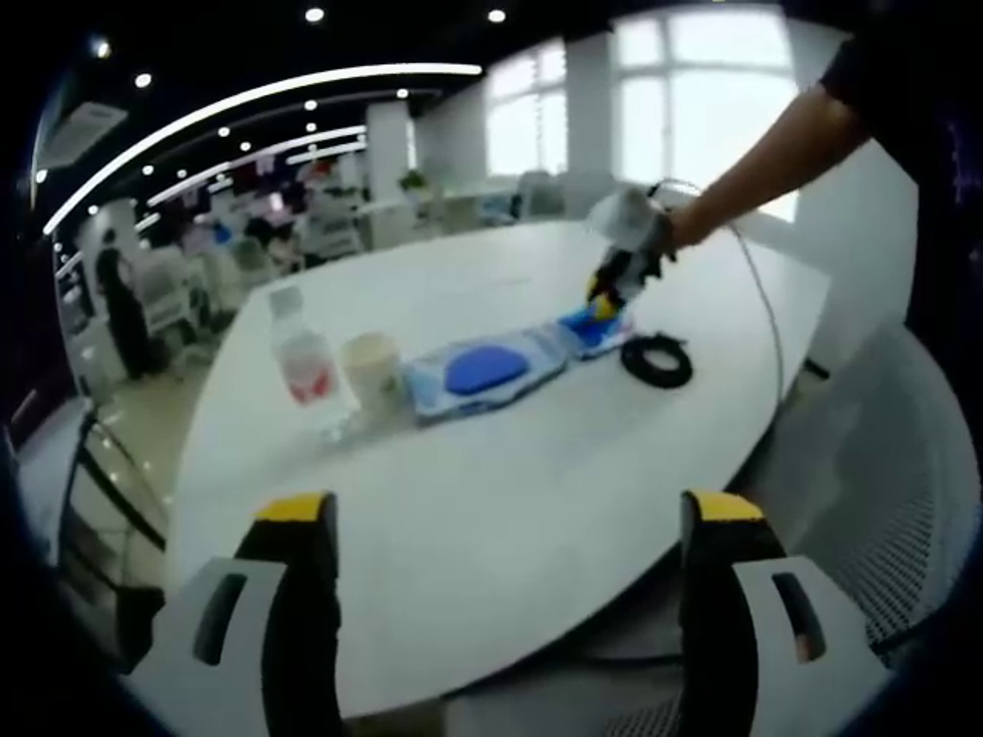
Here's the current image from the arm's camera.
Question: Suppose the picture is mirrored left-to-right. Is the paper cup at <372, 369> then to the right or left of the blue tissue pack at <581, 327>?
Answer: right

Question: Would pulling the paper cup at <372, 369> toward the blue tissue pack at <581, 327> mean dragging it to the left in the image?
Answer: no

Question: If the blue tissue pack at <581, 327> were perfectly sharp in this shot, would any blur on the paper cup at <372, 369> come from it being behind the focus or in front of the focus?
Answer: in front of the focus

